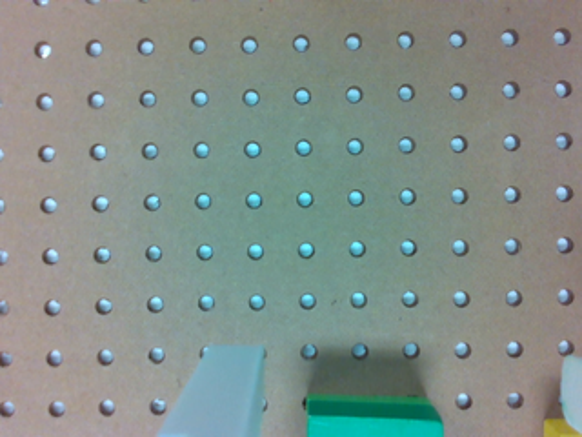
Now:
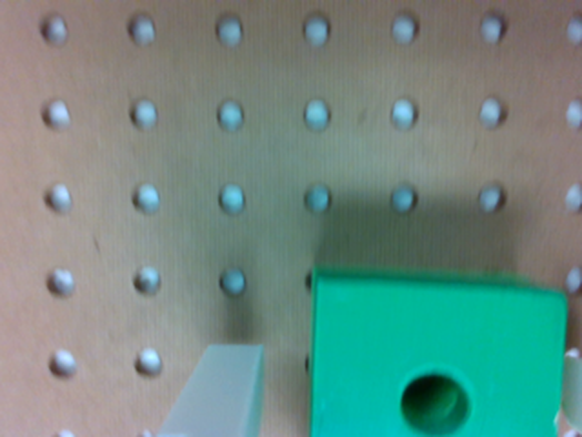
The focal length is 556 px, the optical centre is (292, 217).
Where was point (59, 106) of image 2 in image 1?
[154, 299]
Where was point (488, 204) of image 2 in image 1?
[409, 354]
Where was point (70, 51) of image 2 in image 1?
[161, 268]
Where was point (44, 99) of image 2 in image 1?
[146, 295]
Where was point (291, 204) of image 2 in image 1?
[293, 355]
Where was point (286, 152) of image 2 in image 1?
[289, 324]
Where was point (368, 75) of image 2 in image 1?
[336, 278]
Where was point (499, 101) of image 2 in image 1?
[413, 292]
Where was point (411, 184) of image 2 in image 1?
[364, 342]
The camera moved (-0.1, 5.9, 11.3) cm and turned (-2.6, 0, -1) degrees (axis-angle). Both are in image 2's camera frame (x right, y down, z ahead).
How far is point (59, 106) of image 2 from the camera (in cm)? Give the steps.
Same point in image 1: (154, 299)
Lens distortion: small
With the camera's turn undone = (154, 299) rotated by (2.6, 0, 1) degrees = (154, 271)
Parallax in y = 271 - 106 = 165 px
Pixels from centre = 271 - 217 = 54 px
Depth = (focal length · move down - pixels from centre · move ahead) / parallax = (556 · 5.9 - 54 · 11.3) / 165 = (3280.4 - 610.2) / 165 = 2670.2 / 165 = 16.2 cm
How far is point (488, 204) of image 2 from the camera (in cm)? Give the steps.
Same point in image 1: (409, 354)
Lens distortion: small
With the camera's turn undone = (409, 354) rotated by (2.6, 0, 1) degrees = (406, 330)
Parallax in y = 330 - 204 = 126 px
Pixels from centre = 330 - 217 = 113 px
Depth = (focal length · move down - pixels from centre · move ahead) / parallax = (556 · 5.9 - 113 · 11.3) / 126 = (3280.4 - 1276.9) / 126 = 2003.5 / 126 = 15.9 cm
